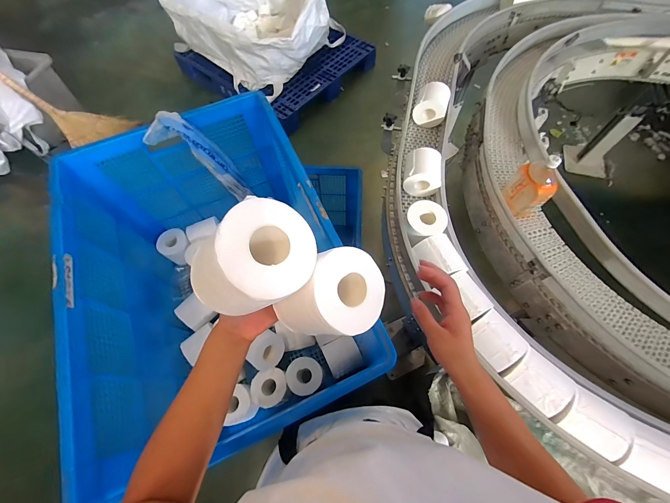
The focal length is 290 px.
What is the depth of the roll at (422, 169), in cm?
89.1
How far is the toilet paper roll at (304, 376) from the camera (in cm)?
89.2
